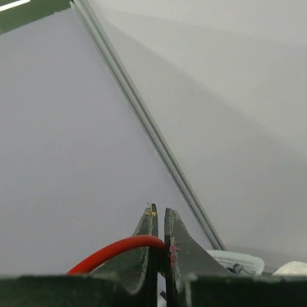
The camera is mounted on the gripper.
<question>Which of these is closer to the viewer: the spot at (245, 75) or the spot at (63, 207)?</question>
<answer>the spot at (245, 75)</answer>
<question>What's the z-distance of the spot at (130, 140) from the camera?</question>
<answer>36.9 inches</answer>
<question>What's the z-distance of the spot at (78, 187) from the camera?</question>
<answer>32.6 inches</answer>
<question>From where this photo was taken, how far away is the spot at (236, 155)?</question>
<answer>32.3 inches</answer>
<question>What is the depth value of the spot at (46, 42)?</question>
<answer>32.2 inches</answer>
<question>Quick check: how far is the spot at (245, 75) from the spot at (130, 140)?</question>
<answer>15.3 inches</answer>
